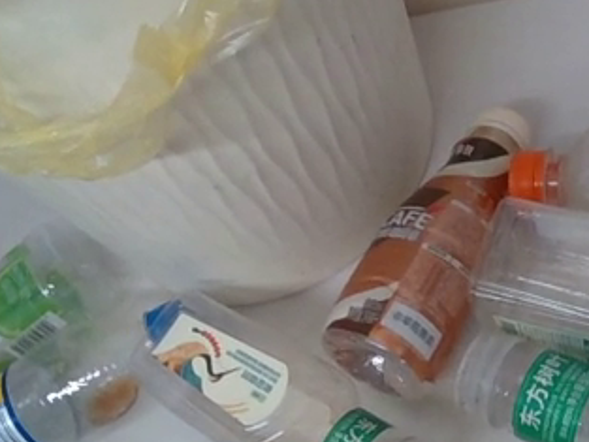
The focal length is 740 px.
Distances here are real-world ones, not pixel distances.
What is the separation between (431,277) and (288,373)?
3.11 inches

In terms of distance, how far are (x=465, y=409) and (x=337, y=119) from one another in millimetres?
139

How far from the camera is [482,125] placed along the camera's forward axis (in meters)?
0.401

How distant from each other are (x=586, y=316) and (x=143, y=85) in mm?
200

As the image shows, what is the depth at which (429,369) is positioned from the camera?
1.109 ft

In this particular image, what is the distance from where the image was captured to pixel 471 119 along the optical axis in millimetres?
441

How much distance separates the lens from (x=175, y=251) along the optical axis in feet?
1.208

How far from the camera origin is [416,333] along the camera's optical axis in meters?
0.331

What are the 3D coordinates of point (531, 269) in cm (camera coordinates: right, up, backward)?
(10.7, -2.2, -32.8)

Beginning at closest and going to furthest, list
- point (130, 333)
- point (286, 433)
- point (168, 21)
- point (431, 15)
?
point (168, 21) < point (286, 433) < point (130, 333) < point (431, 15)

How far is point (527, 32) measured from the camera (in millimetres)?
460

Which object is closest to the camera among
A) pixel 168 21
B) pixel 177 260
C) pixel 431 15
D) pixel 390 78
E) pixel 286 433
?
pixel 168 21

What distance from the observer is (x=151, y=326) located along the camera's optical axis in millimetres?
382

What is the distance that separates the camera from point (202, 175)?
1.025 feet

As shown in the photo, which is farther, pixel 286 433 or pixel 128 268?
pixel 128 268

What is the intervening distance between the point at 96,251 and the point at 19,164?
0.702ft

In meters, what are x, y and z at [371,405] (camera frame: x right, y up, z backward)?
(0.039, -0.092, -0.365)

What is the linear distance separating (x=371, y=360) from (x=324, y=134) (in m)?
0.105

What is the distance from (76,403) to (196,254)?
11.4 cm

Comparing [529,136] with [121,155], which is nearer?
[121,155]

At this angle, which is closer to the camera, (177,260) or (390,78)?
(390,78)

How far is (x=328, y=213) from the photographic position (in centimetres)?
36.6

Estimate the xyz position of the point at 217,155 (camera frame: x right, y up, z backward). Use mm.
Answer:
(-31, 27, -304)
